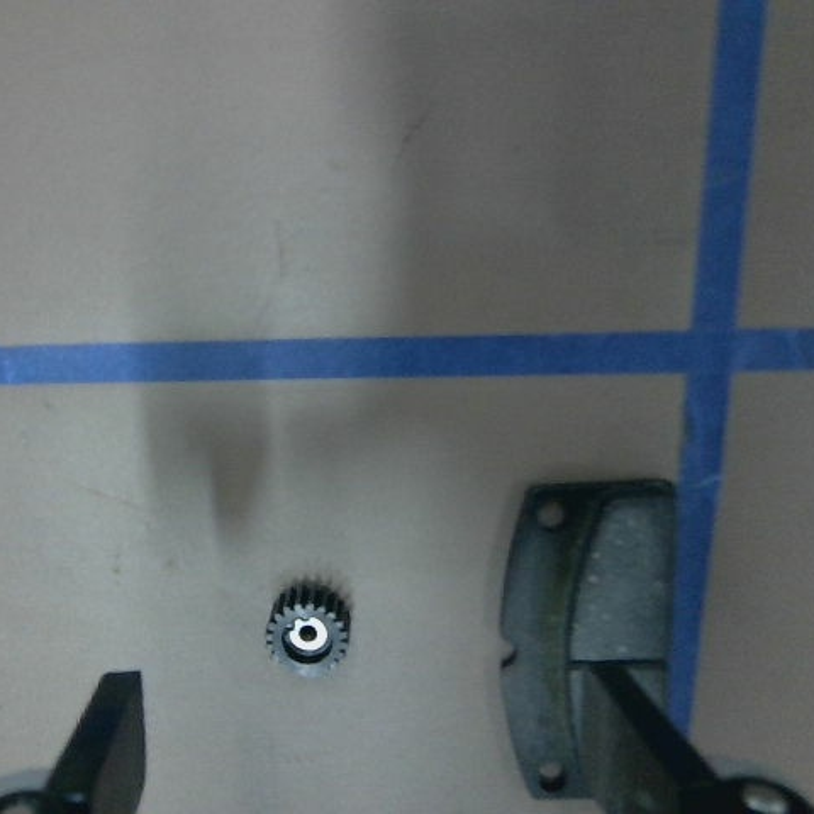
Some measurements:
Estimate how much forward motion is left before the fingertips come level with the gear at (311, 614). Around 5.1 cm
